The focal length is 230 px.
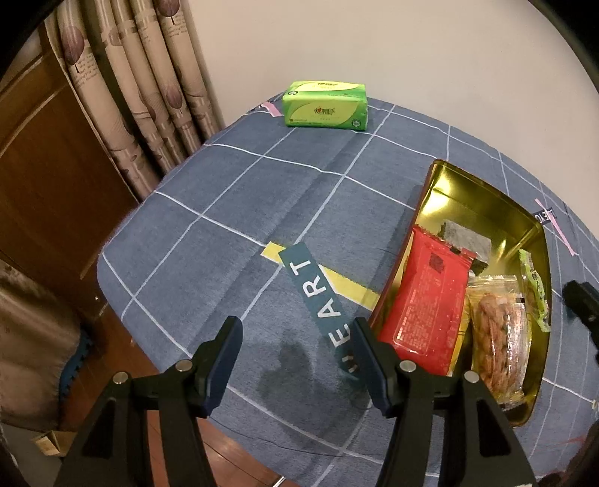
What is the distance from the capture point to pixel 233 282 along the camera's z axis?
0.676 feet

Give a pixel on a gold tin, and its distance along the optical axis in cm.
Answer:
[486, 187], 19.0 cm

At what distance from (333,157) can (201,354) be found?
0.282 meters

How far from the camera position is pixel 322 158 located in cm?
28.6

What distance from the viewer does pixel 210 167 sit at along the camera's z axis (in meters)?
0.304

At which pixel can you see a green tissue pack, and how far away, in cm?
(325, 107), 29.6 cm

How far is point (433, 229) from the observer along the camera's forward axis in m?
0.216

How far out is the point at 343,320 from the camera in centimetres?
18.1

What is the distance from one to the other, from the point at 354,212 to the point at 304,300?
108mm

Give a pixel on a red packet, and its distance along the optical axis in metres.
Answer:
(426, 304), 0.128 metres

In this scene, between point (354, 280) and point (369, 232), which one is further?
point (369, 232)

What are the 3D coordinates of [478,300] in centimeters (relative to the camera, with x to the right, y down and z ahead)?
(13.3, 3.1, 12.6)

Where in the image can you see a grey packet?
(464,240)

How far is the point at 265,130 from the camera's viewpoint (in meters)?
0.343

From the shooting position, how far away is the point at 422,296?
0.425 feet

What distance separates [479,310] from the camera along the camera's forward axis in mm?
122

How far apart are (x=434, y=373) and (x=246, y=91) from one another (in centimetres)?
76.7

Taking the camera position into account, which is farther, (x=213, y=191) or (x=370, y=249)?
(x=213, y=191)

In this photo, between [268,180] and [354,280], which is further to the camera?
[268,180]

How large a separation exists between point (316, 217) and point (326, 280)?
0.071m

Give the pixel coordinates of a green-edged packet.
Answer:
(535, 292)

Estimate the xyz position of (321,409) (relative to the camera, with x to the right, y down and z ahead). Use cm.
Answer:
(1.9, 11.4, 14.6)
